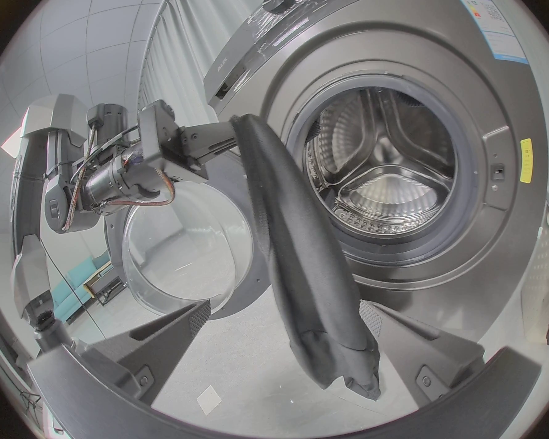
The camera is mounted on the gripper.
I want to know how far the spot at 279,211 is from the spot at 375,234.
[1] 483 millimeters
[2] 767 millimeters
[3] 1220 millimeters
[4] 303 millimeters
[4] 303 millimeters

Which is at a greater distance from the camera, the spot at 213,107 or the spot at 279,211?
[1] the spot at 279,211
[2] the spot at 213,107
[2] the spot at 213,107

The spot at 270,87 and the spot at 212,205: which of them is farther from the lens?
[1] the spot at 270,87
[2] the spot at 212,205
[2] the spot at 212,205

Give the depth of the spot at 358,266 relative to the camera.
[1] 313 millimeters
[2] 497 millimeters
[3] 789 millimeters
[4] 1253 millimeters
[1] 313 millimeters

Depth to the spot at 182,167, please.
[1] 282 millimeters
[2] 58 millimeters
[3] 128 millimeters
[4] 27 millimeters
[3] 128 millimeters

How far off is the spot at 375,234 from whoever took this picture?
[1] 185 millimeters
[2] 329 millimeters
[2] 329 millimeters

